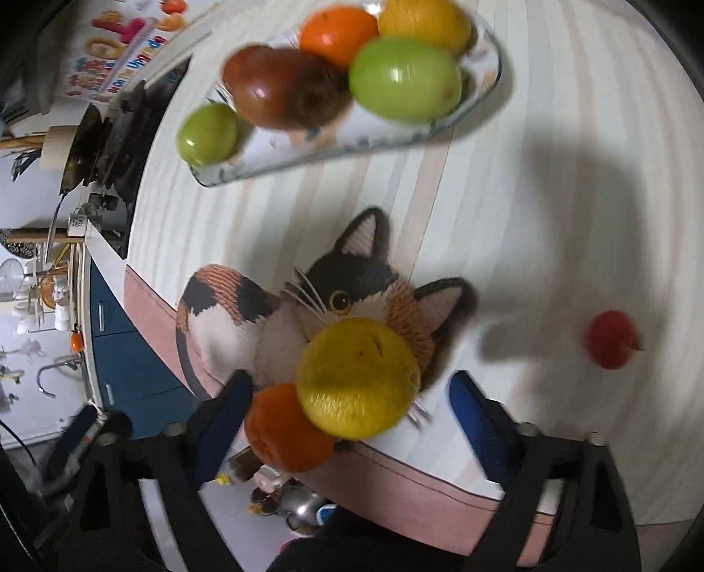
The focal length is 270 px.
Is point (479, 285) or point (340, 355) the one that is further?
point (479, 285)

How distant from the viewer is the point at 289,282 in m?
0.19

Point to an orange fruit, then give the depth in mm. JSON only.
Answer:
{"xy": [286, 429], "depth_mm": 145}

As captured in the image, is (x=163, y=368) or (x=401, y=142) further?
(x=163, y=368)

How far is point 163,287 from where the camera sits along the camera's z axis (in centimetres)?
28.0

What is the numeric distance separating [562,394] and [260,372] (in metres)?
0.22

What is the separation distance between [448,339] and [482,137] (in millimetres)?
123

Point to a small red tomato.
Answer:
(610, 339)

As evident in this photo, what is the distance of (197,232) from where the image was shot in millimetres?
240

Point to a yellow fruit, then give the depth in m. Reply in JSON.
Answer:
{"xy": [359, 379], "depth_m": 0.110}

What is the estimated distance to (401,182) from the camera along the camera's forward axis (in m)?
0.15

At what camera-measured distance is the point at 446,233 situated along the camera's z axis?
5.62 inches

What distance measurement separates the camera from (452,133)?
0.443ft

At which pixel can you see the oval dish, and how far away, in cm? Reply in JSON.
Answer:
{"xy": [489, 88], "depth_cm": 9.6}

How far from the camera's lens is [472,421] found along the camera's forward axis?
85 mm

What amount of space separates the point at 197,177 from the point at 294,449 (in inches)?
8.94

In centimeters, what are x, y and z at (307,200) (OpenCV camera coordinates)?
(-3.0, -6.9, 18.0)

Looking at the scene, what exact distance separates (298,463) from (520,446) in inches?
5.16

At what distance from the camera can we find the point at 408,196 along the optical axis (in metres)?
0.15

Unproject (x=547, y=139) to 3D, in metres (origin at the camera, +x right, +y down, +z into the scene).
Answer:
(0.117, -0.095, 0.109)
